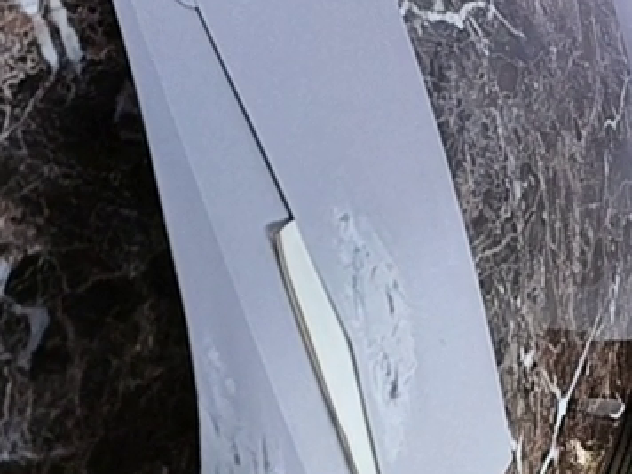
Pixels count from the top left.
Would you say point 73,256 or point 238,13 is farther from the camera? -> Point 238,13
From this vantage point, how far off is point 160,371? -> Approx. 0.122 meters
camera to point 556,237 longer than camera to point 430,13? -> Yes
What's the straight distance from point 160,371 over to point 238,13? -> Approx. 0.089 meters
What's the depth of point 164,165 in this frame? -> Approx. 0.125 meters
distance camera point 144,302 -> Approx. 0.121 meters
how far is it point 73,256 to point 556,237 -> Approx. 0.276 meters
